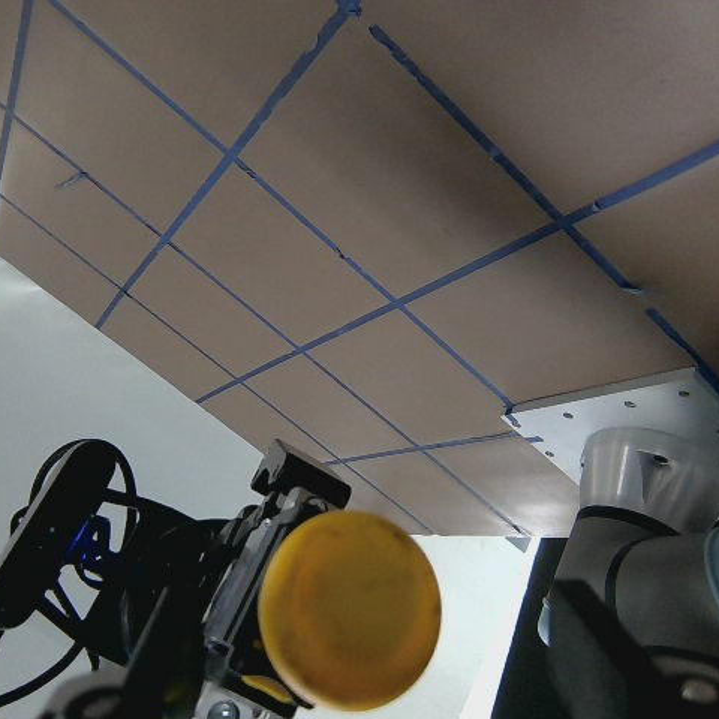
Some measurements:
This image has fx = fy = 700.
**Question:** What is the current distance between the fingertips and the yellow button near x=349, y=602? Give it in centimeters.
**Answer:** ~3.7 cm

